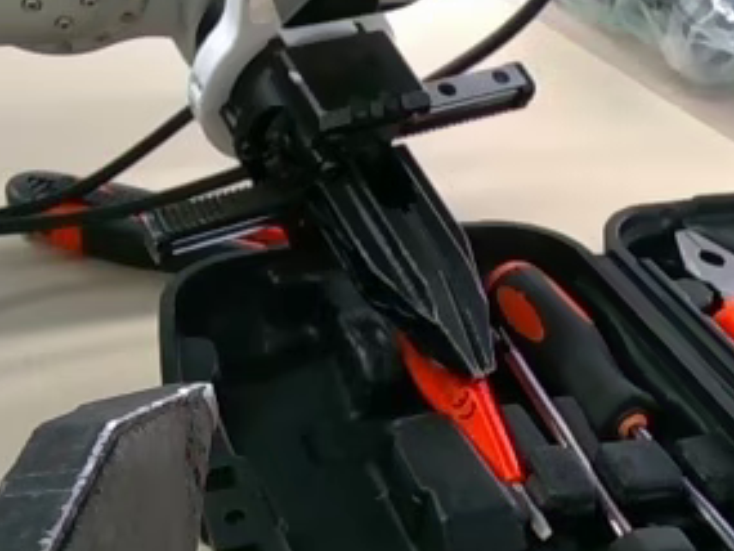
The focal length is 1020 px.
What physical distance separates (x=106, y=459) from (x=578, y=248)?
0.914ft

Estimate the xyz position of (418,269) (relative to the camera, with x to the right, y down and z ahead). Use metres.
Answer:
(0.015, -0.001, 0.281)

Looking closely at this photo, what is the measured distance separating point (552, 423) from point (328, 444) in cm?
6.1

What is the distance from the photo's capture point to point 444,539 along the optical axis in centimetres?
23.0

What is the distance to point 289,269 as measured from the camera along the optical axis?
0.315 metres

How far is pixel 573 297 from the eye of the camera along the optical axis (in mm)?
329

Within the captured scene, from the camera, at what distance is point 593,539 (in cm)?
23.4

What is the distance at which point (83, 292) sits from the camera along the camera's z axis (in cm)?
36.2

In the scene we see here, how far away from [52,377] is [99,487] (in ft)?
0.853

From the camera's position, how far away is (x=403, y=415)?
0.933ft

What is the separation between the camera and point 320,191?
29.1 centimetres

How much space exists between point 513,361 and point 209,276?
0.093 meters

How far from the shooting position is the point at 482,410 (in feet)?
0.872

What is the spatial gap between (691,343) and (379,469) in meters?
0.101

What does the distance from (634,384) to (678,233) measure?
10.0cm

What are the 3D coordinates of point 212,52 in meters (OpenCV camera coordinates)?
(-0.042, -0.061, 0.293)

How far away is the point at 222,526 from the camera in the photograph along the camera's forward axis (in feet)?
0.757

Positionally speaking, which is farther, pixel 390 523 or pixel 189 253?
pixel 189 253

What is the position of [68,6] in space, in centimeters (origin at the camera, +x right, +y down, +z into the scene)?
(-8.7, -7.8, 31.6)
